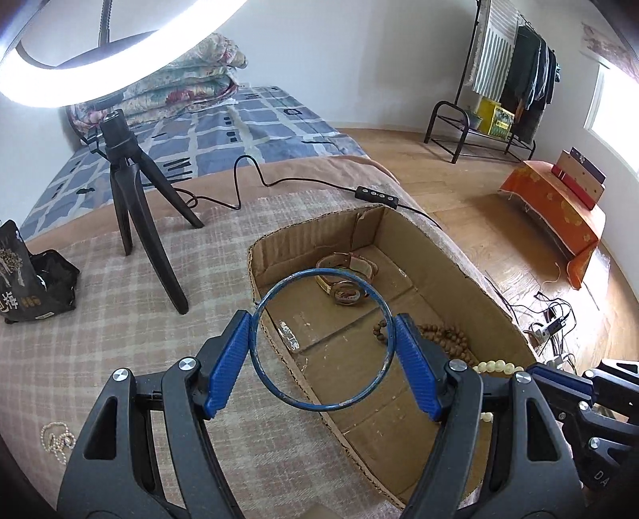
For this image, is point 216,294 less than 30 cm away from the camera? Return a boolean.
True
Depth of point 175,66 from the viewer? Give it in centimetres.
56 cm.
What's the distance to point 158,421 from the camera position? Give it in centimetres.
14 cm.
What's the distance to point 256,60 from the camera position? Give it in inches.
41 in.
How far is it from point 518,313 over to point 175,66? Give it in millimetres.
1486 mm.
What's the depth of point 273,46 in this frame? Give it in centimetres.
100 cm.
